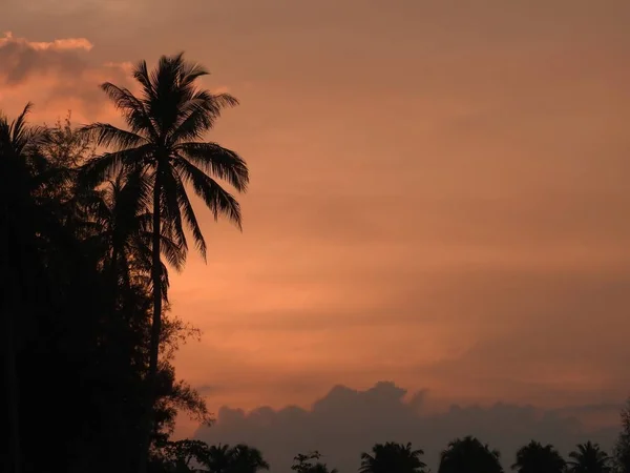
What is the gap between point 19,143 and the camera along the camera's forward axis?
42.2 meters

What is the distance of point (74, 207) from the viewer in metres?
48.8

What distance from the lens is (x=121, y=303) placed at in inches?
2053

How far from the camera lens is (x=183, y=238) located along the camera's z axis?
4375cm

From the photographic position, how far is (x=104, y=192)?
53469mm

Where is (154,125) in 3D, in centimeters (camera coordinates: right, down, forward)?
(-722, -499, 4462)

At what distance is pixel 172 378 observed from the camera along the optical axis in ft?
159

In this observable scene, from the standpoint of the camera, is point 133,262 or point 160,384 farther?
point 133,262

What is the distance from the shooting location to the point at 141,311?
52.0 metres

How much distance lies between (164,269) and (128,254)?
931 cm

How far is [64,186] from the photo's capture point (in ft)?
166

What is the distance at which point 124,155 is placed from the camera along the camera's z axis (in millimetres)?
43625

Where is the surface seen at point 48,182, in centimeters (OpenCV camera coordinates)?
(-1171, -238, 4353)

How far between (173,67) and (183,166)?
489cm

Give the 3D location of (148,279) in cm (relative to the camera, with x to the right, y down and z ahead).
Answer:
(-922, 235, 5481)

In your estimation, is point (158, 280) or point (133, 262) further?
point (133, 262)

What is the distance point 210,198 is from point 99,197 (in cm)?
965

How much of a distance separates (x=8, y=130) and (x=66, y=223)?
5187 millimetres

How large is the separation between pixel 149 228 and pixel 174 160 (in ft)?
12.3

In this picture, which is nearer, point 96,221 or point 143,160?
point 143,160

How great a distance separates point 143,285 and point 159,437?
864cm
